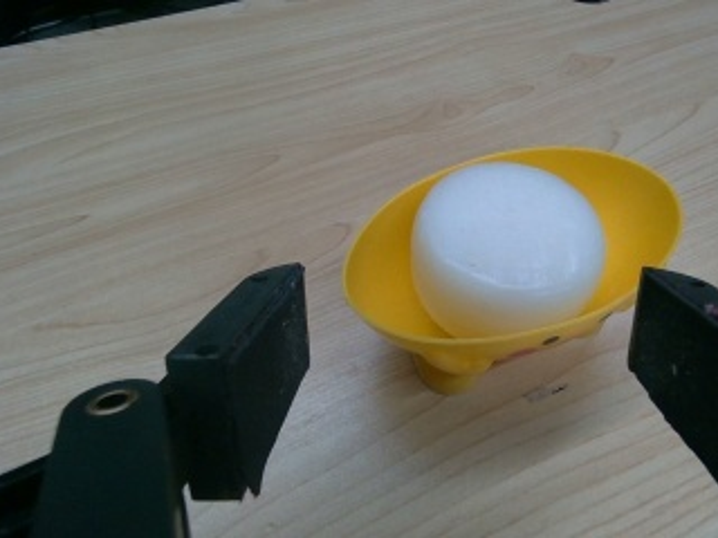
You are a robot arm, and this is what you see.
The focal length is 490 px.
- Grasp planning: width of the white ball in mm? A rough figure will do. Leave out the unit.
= 64
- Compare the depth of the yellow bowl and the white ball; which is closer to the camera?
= white ball
